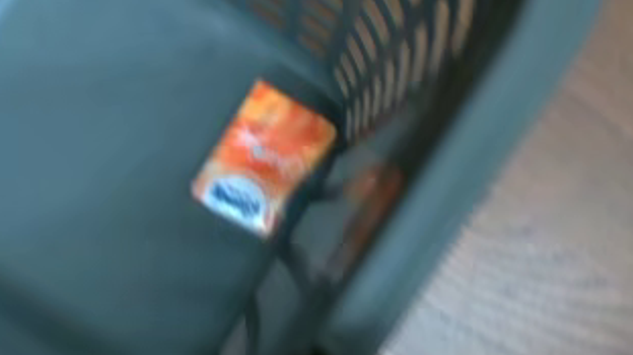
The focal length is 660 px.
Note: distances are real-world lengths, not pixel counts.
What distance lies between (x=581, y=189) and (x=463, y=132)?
32.0 centimetres

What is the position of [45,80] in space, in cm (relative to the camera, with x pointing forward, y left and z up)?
(40.1, 16.0, 5.7)

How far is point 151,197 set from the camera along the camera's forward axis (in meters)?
0.395

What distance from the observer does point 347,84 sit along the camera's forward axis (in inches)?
14.95

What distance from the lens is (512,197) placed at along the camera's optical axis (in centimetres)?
42.9

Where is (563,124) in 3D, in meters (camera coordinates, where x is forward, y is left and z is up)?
(0.435, -0.165, 0.035)

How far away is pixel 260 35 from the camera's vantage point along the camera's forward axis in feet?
1.322

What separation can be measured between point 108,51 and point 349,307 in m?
0.309

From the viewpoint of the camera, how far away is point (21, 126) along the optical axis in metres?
0.398

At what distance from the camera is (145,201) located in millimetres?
395

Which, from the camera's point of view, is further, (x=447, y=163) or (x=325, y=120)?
(x=325, y=120)

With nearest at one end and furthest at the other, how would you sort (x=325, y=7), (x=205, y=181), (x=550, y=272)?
(x=325, y=7) → (x=205, y=181) → (x=550, y=272)

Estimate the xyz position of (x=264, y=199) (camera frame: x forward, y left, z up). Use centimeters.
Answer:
(38.6, 3.0, -1.3)

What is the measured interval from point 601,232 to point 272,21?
0.251 m

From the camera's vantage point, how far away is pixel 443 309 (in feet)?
1.377

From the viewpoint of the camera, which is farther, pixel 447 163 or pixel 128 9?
pixel 128 9

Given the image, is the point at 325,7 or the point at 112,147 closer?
the point at 325,7

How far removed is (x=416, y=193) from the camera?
0.473ft

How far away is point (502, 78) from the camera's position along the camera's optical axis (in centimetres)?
14.7

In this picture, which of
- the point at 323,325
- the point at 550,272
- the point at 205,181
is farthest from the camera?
the point at 550,272

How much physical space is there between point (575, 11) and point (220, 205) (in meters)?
0.272

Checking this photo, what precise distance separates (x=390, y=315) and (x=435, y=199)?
27 millimetres

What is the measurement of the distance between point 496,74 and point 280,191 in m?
0.248
